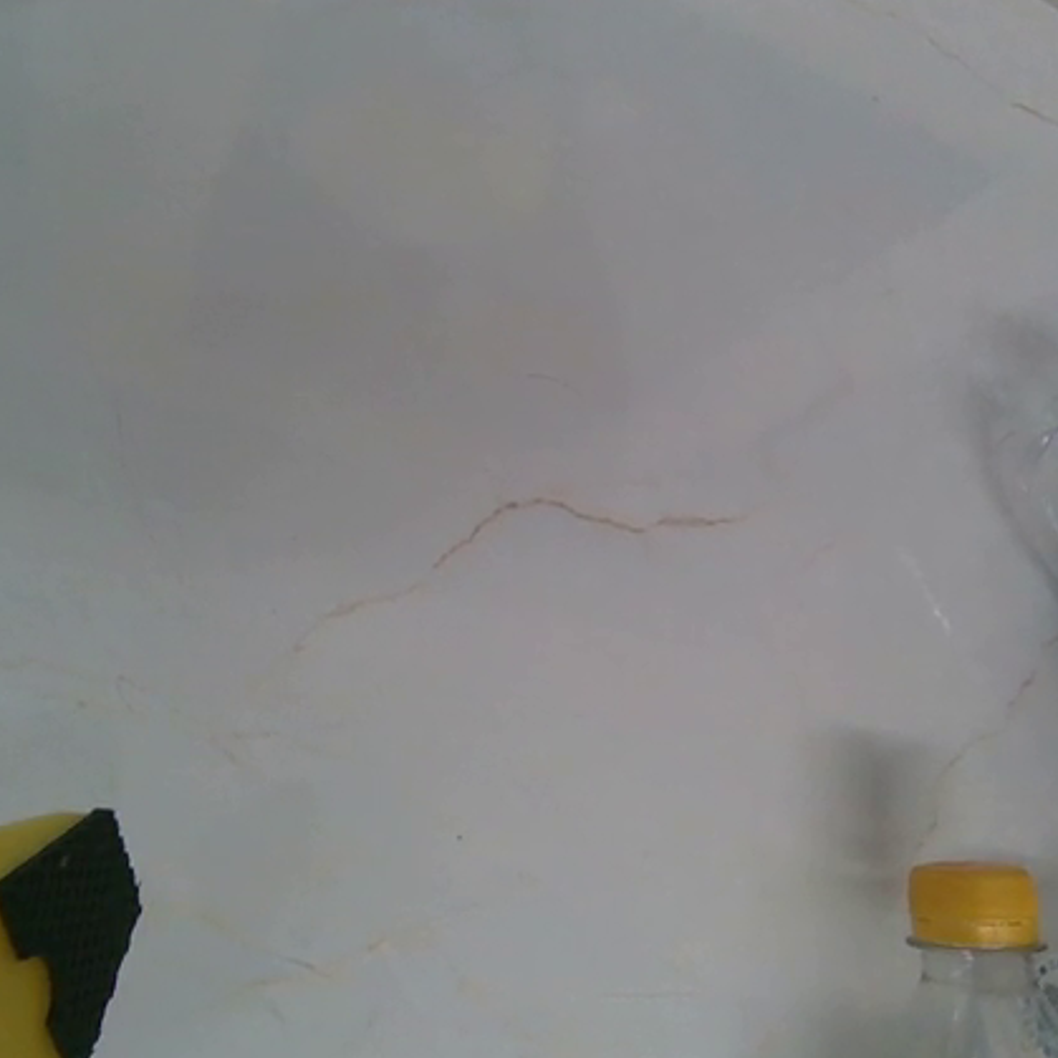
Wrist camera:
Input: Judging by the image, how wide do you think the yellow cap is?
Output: That'd be about 1.9 cm.
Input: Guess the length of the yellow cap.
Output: It comes to about 3.0 cm.
